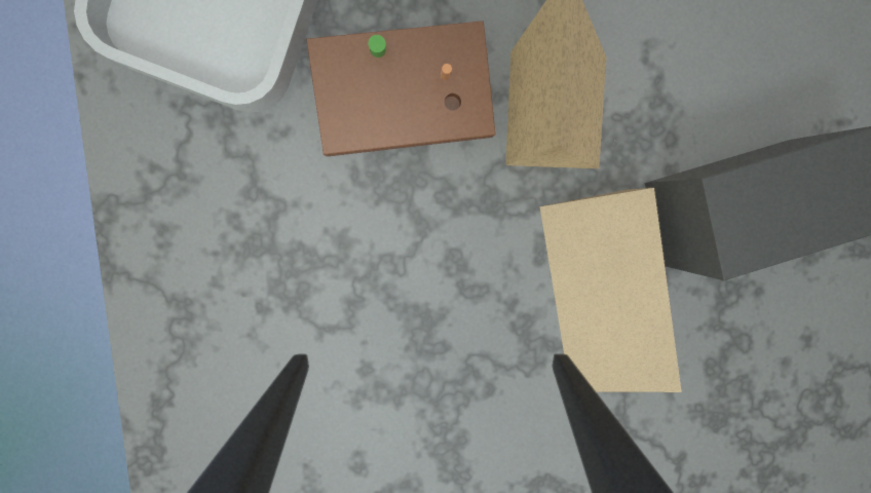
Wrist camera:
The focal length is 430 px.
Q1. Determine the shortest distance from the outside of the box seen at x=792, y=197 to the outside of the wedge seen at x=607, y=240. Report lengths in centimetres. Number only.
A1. 1.2

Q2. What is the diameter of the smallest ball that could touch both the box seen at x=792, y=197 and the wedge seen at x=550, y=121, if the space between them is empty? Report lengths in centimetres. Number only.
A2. 3.3

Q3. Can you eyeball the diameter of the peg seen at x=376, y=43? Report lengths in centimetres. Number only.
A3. 1.0

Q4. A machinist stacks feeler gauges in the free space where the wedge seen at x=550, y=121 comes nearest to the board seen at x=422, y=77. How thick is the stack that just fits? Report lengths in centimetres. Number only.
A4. 1.0

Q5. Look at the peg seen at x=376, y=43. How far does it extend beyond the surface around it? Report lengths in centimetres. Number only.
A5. 0.9

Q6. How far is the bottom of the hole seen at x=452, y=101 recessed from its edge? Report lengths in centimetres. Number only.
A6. 0.8

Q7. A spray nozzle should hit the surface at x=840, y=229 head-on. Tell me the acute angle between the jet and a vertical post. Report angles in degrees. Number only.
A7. 0

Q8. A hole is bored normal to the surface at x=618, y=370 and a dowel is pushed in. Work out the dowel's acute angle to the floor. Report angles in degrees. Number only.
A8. 63

